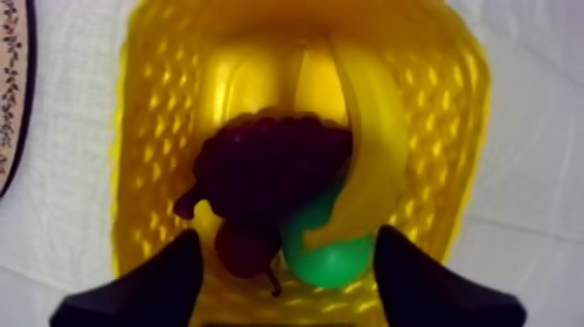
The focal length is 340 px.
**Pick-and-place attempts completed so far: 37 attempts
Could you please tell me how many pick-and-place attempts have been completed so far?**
37 attempts

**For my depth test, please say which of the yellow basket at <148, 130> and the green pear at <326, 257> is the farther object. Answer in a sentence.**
In this photo, of the yellow basket at <148, 130> and the green pear at <326, 257>, the more distant one is the green pear.

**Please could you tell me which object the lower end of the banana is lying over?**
The green rounded fruit

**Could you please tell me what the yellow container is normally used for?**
Holding or carrying things

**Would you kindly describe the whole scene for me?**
A yellow basket stands on a white cloth, seen from above. Inside it are a banana, a dark purple bunch of grapes, a green rounded fruit and a small dark red fruit with a stem. Two dark gripper fingers show at the bottom, and part of a patterned item with a dark edge is visible at the left.

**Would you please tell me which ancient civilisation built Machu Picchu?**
The Inca

